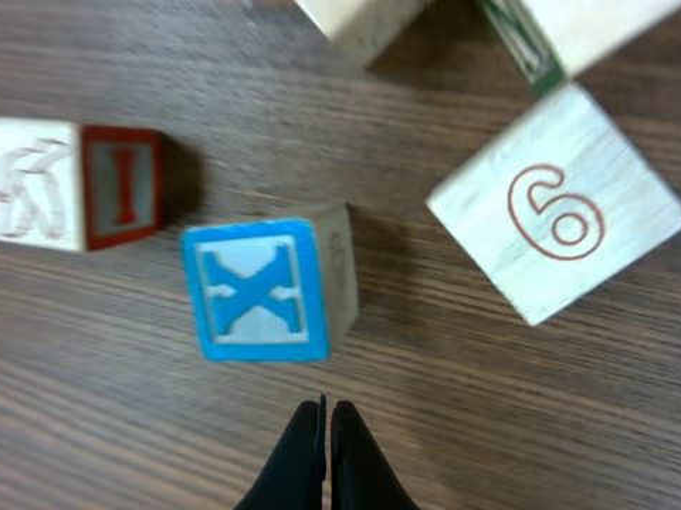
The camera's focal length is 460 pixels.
### which of the surface at <426, 332> and the surface at <192, 383> does the camera see from farther away
The surface at <192, 383> is further away.

### What is the direct line distance between the surface at <633, 223> and the surface at <371, 335>? Answer in cm.
My estimate is 6.7 centimeters.

### Work out which of the surface at <233, 400> and the surface at <633, 223> is closer to the camera.
The surface at <633, 223> is in front.

### the depth at the surface at <56, 310>? Answer in cm.
Looks like 14.8 centimeters.

### I'm wondering how far the surface at <426, 332> is from the surface at <56, 310>. Answer in cm.
Looks like 12.0 centimeters.

### From where this photo was taken, how far away is the surface at <371, 335>? Answer in cm.
12.3 centimeters, roughly.

